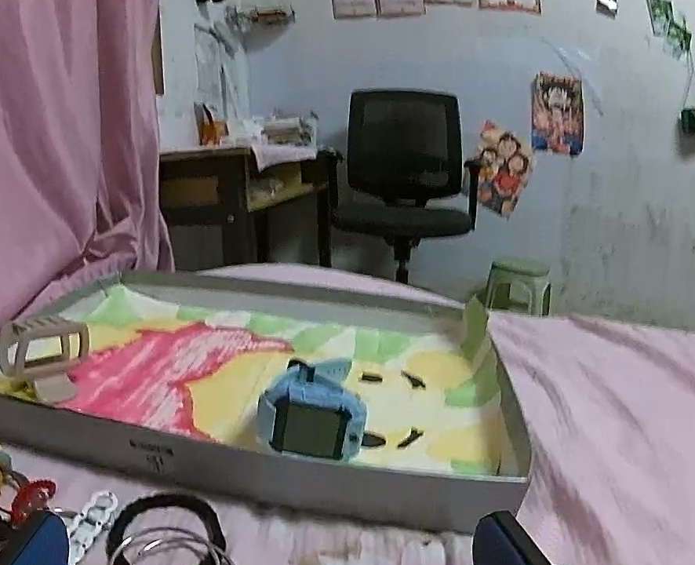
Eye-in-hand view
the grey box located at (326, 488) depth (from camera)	198 mm.
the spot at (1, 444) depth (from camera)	212 mm.
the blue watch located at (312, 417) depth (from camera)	229 mm.
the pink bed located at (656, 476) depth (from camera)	246 mm.
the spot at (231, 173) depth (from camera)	1050 mm.
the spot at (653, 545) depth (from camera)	183 mm.
